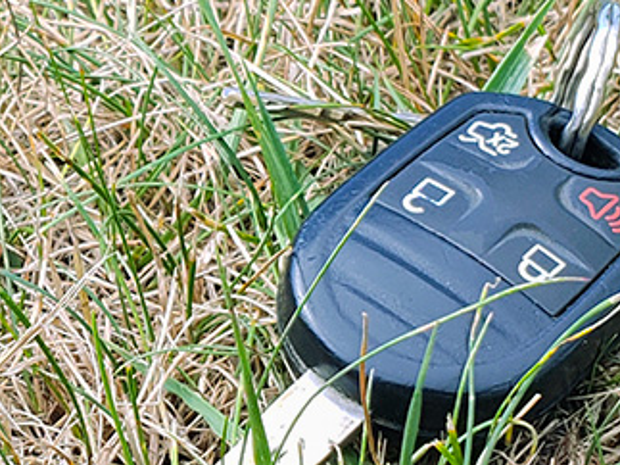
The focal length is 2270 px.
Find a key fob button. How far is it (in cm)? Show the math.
Location: (438, 200)
Edge pixels: (394, 177), (500, 233)
Apparent size = √((500 − 394)² + (233 − 177)²) = 120 px
Physical size ≈ 1.2 cm
Distance = focal length × physical size / apparent size = 2270 × 1.2 / 120 = 22.7 cm
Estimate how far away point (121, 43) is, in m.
0.262
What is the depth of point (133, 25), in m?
0.266
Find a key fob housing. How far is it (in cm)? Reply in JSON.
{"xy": [473, 262], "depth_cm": 22.3}
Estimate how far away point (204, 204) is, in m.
0.251
